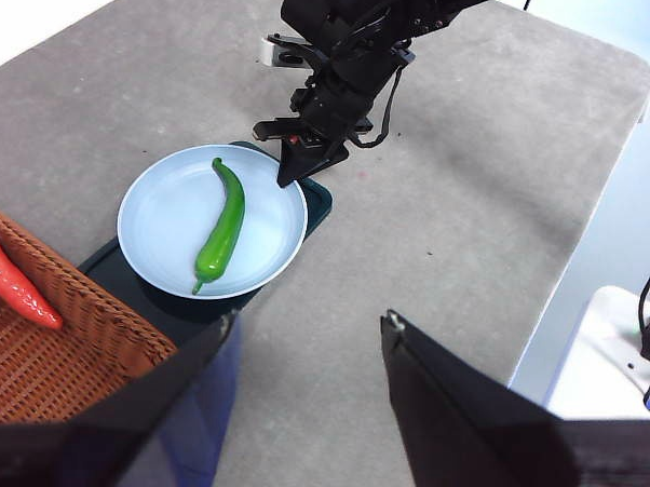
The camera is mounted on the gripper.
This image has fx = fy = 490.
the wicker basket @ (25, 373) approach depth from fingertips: 25.9 cm
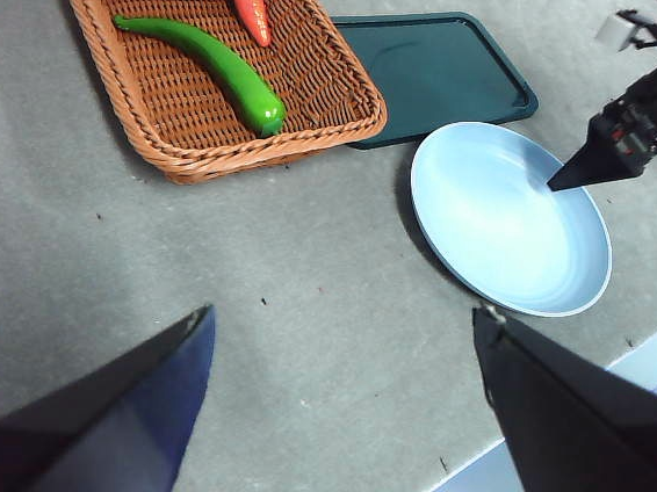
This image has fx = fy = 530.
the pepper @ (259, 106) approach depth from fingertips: 28.4 cm
